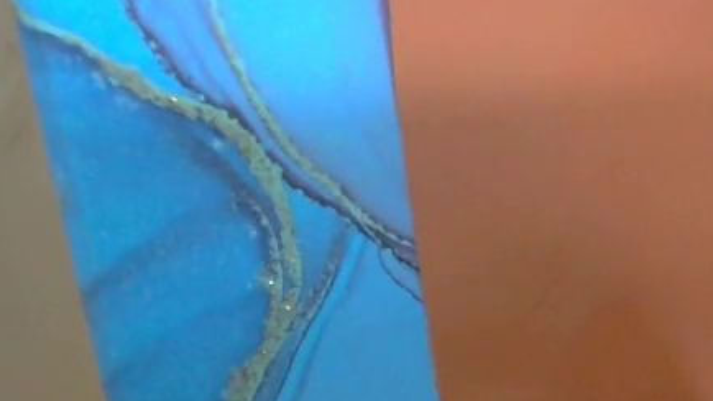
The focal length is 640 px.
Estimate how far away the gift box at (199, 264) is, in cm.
6.1
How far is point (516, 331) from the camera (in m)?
0.074
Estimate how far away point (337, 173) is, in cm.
6.4
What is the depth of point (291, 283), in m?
0.063
